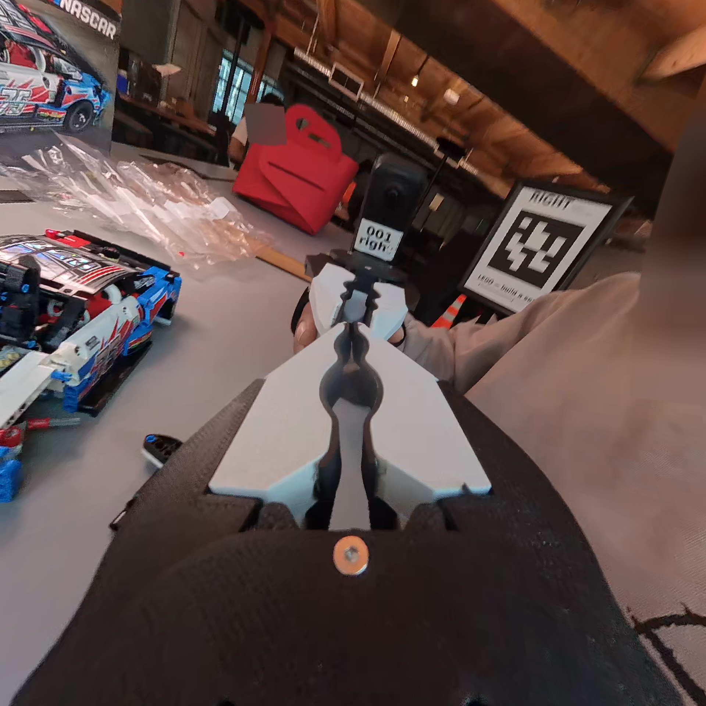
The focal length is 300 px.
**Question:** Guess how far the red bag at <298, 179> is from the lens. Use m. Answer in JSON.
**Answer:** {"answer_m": 0.904}

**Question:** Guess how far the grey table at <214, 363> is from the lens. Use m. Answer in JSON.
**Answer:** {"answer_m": 0.312}

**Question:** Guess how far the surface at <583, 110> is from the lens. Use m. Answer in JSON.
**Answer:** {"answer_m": 3.179}

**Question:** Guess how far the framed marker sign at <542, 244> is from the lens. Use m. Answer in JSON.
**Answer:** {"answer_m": 0.697}

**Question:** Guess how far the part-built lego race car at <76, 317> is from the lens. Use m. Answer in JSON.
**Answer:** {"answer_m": 0.196}

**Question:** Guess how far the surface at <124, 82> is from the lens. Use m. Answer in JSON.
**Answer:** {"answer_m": 2.239}

